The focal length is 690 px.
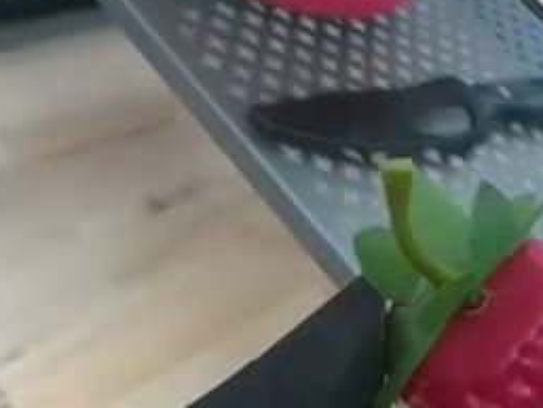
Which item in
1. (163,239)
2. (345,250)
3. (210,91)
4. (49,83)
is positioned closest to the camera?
(345,250)

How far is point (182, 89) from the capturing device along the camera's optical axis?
0.257 metres

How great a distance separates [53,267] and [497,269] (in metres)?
0.288

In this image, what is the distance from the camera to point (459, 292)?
0.294 ft

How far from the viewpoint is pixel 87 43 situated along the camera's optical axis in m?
0.440

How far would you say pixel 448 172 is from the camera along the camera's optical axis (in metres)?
0.264

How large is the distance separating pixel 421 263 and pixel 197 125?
0.344 m

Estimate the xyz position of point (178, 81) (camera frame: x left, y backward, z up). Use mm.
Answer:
(31, -257, 44)

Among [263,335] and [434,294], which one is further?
[263,335]

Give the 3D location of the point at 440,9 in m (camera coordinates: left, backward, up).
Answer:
(-0.083, -0.330, 0.097)

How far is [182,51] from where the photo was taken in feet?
0.847

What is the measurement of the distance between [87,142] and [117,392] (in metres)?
0.140

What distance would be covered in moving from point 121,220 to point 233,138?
0.480 feet

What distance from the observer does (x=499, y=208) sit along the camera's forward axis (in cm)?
9.9

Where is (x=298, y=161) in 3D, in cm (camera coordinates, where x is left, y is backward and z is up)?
(-1.0, -24.3, 1.5)

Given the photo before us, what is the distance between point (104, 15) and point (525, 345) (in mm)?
419

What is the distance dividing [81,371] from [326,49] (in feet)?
0.571

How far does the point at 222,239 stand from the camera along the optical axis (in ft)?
1.256

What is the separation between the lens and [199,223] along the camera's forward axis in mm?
385

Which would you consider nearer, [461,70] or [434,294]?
[434,294]

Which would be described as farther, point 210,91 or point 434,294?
point 210,91

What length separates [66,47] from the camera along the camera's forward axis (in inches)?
17.04

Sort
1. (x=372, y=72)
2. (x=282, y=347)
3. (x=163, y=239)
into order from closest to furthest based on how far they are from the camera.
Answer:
(x=282, y=347) < (x=372, y=72) < (x=163, y=239)
